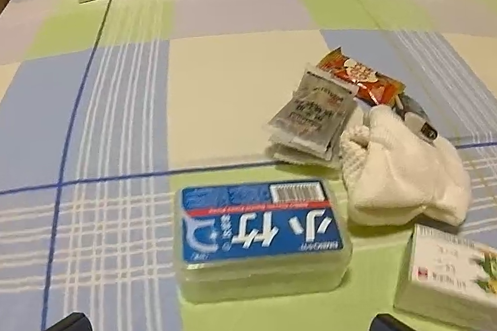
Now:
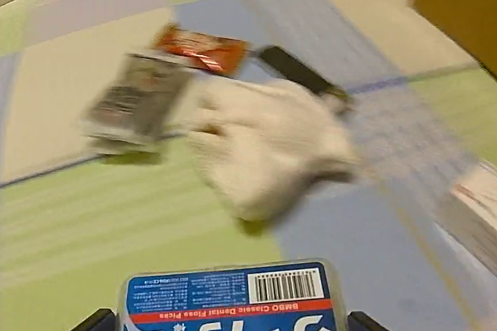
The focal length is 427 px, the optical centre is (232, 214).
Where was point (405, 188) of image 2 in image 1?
out of view
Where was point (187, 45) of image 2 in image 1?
[351, 73]
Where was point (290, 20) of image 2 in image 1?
[428, 66]
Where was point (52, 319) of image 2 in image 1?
[240, 310]
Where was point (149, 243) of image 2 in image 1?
hidden
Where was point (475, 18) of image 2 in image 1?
out of view
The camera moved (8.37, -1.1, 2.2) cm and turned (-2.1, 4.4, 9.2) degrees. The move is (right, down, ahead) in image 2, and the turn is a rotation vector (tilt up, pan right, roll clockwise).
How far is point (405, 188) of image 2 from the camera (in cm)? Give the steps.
In image 1: out of view, so can't triangulate
Estimated depth ≈ 23.1 cm
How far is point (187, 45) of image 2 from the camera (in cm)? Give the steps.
In image 1: (351, 73)
Lens distortion: too large to triangulate
Estimated depth ≈ 29.5 cm
